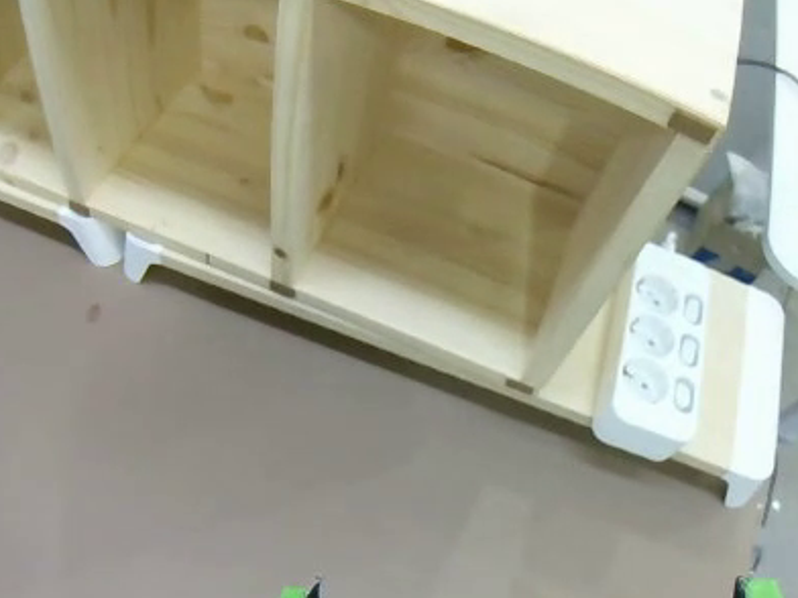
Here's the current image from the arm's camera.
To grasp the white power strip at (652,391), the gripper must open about 76 millimeters.
